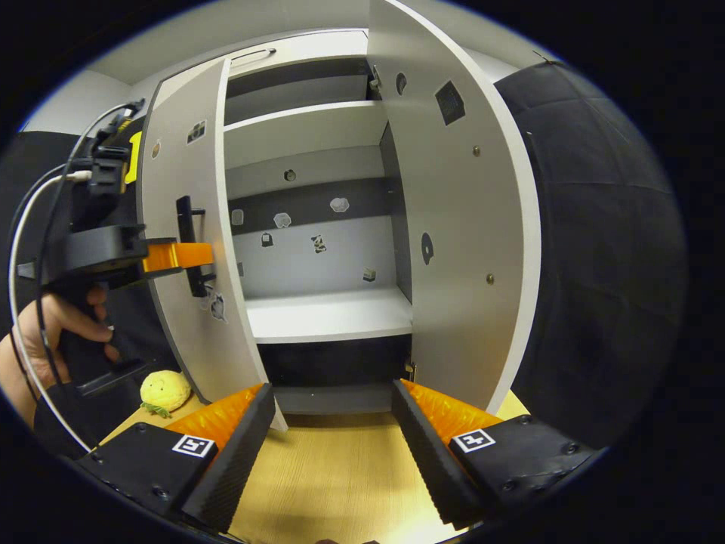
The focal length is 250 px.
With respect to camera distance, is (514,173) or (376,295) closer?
(514,173)

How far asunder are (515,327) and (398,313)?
336 millimetres

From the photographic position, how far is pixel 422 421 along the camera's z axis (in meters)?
0.093

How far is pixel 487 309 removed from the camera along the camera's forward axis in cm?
15.8

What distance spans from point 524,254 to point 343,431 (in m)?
0.566

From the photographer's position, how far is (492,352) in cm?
14.8

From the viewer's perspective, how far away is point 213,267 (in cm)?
23.2

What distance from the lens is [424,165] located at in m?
0.238

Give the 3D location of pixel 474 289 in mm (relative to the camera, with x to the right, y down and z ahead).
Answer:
(89, 14, 177)

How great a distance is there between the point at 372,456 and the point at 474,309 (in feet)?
1.488

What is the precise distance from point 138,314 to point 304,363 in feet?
2.197

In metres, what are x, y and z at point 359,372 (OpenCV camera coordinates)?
(0.000, 0.281, 0.555)

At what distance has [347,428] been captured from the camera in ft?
1.528

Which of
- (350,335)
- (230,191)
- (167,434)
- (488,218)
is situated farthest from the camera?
(230,191)

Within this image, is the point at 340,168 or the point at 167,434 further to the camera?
the point at 340,168

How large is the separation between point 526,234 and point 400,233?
414 mm

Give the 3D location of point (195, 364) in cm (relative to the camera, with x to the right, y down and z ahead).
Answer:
(-29.5, 19.2, 33.2)

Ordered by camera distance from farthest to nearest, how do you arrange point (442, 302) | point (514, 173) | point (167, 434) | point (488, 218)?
point (442, 302), point (488, 218), point (514, 173), point (167, 434)

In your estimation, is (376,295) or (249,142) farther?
(376,295)

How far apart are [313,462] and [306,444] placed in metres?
0.060

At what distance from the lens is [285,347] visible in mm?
670

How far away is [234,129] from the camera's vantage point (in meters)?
0.339

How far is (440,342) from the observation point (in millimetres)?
260
